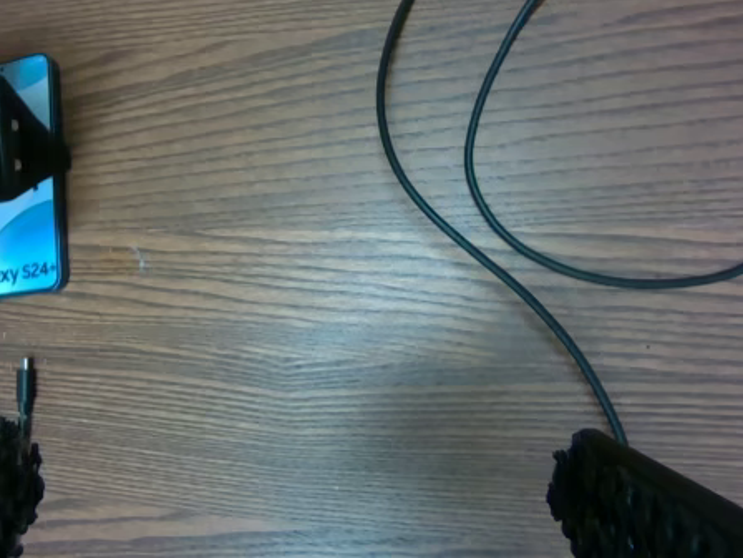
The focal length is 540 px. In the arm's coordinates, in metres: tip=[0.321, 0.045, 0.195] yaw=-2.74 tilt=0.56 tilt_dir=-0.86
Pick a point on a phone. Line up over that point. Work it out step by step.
Phone: pixel (15, 231)
Spot straight below the gripper: (380, 358)
Offset right in the picture ≈ -0.229 m
Offset up in the picture ≈ 0.075 m
Picture right, in the arm's axes = (cos(yaw), sin(yaw)) = (cos(-2.74), sin(-2.74)) = (-0.920, -0.391)
Picture up, in the arm's axes = (-sin(yaw), cos(yaw)) = (0.391, -0.920)
Move = offset right × picture right + offset up × picture up = -0.229 × (-0.920, -0.391) + 0.075 × (0.391, -0.920) = (0.240, 0.021) m
New position = tip + move = (0.321, 0.045) + (0.240, 0.021) = (0.561, 0.066) m
Distance to move = √(0.240² + 0.021²) = 0.241 m
Lined up to begin with (within 0.02 m)? 0.241 ≥ 0.02, so no
